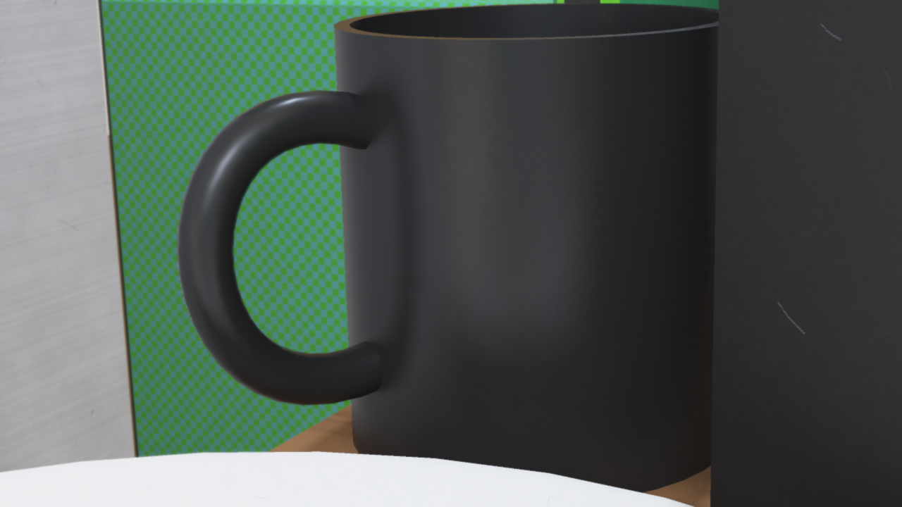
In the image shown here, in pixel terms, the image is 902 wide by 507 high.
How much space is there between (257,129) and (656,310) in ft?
0.258

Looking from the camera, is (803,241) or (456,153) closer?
(803,241)

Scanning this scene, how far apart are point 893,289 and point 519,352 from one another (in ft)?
0.256

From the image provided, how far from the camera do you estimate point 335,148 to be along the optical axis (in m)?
1.507

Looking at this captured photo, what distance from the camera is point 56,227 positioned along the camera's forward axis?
2.326 feet

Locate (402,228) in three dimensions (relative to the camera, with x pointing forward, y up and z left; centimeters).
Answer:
(27.0, 0.5, 0.9)

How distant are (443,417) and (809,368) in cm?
7.6

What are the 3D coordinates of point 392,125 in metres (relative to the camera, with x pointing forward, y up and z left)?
(0.266, 0.023, 0.011)

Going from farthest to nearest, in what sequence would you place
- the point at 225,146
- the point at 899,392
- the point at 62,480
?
the point at 225,146, the point at 62,480, the point at 899,392

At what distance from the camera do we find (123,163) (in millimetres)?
1650

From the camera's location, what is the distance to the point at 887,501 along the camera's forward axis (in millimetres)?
213

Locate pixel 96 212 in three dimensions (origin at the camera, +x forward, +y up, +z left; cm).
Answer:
(73.2, 2.0, 17.6)

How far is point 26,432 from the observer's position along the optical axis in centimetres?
70.4

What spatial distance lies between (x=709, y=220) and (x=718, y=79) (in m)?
0.048

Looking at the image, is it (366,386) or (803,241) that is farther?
(366,386)

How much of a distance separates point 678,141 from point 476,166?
0.121 ft

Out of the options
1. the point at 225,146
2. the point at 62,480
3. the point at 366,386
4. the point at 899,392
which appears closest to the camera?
the point at 899,392

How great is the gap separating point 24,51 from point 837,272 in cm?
53.8

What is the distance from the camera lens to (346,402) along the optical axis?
1573 mm

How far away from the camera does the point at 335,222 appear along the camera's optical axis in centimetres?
152.7

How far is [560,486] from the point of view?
0.225 meters

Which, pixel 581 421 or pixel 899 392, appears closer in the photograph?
pixel 899 392

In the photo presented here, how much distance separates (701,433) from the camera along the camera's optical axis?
11.12 inches
